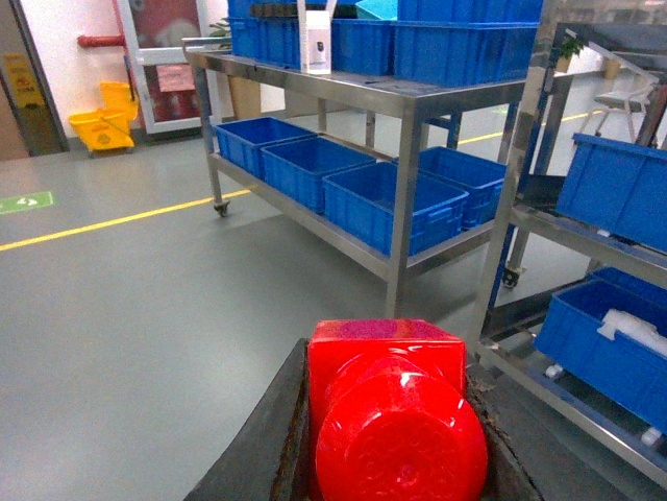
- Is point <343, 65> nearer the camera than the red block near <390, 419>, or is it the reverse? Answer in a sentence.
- It looks like the red block near <390, 419> is nearer.
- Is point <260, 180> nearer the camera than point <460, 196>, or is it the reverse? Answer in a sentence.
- It looks like point <460, 196> is nearer.
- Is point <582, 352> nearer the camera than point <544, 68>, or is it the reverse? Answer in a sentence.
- It looks like point <544, 68> is nearer.
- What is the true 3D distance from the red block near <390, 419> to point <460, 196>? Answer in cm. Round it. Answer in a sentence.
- The distance is about 141 cm.
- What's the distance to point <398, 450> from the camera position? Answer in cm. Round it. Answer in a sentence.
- It's about 7 cm away.
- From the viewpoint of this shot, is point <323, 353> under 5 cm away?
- nope
